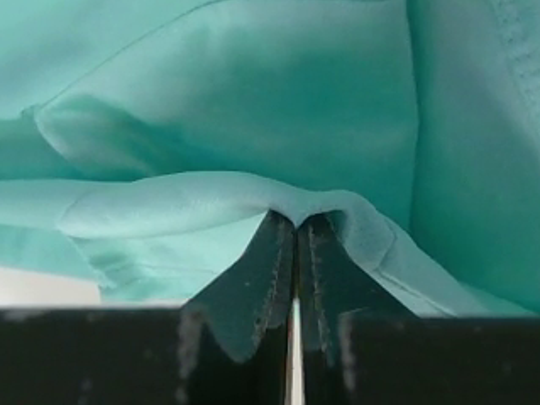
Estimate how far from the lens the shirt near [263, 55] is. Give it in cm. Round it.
19 cm
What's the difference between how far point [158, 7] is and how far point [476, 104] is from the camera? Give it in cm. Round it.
4 cm
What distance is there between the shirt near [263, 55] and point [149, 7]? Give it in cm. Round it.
4 cm
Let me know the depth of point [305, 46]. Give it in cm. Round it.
18 cm
